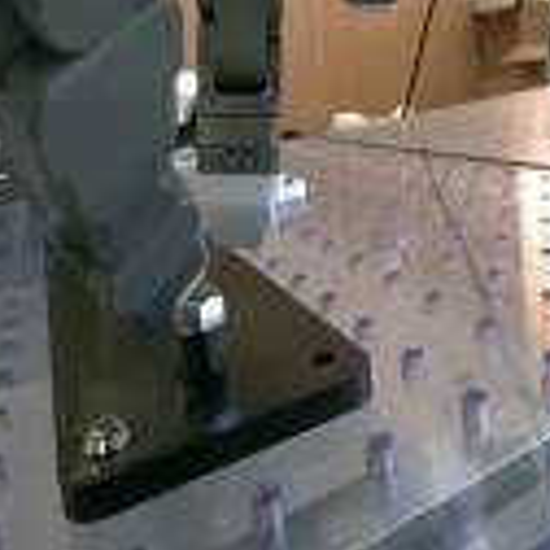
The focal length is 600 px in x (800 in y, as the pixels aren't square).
the spot at (525, 24) z-depth	2.95m.
shiny hexagonal metal nut pixel	(202, 307)
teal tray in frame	NO.
the spot at (521, 416) z distance from camera	0.12m.
flat black plate (x, y)	(268, 412)
short black post position in the image	(202, 364)
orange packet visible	NO.
